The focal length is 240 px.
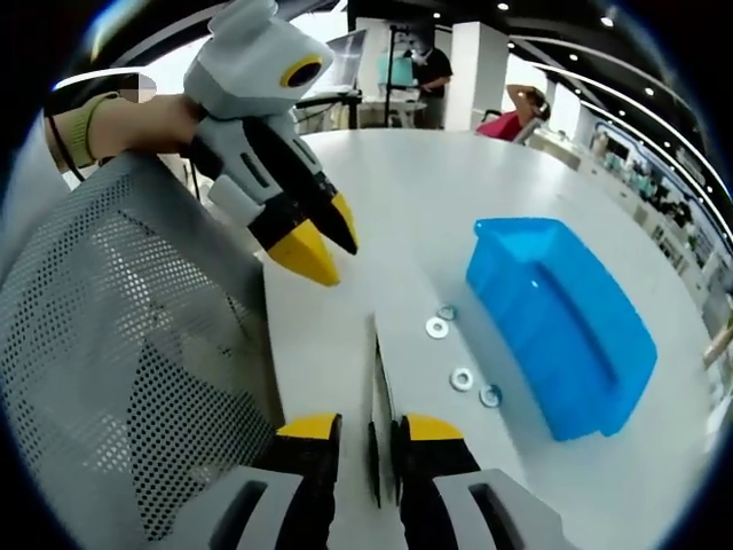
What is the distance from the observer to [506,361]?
14.4 cm

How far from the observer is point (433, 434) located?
3.15 inches

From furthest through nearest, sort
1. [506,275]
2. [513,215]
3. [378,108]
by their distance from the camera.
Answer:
[378,108]
[513,215]
[506,275]

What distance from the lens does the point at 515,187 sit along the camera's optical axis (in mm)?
351

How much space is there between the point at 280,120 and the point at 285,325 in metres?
0.15

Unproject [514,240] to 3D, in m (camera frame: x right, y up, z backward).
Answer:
(0.125, 0.048, -0.176)

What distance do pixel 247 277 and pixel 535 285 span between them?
21.3 centimetres

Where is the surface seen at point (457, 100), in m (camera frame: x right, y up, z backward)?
(1.363, 3.017, -2.630)

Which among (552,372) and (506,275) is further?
(506,275)

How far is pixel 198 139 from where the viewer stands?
0.08 m

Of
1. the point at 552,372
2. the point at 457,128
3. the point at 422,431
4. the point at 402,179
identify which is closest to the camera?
the point at 422,431

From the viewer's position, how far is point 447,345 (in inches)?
6.07

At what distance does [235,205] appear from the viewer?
10.6 centimetres

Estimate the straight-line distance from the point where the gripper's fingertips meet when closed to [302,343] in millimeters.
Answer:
63

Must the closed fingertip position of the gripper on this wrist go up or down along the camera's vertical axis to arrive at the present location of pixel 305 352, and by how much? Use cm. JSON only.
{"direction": "up", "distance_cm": 2.5}

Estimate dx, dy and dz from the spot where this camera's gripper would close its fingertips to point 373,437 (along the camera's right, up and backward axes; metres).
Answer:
(-0.001, -0.014, 0.011)

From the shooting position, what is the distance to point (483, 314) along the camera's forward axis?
0.559 feet

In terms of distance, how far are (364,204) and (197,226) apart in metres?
0.18

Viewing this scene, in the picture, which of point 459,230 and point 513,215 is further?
point 513,215

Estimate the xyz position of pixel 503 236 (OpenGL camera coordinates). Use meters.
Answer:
(0.108, 0.048, -0.169)

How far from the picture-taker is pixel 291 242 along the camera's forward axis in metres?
0.13

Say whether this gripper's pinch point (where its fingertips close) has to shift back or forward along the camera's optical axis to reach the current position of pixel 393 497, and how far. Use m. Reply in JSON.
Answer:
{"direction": "back", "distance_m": 0.032}

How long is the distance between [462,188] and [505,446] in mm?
329

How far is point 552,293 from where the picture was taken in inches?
7.15

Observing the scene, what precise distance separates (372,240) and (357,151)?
0.30m

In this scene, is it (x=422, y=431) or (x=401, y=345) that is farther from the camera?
(x=401, y=345)

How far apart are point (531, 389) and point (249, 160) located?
22.3cm
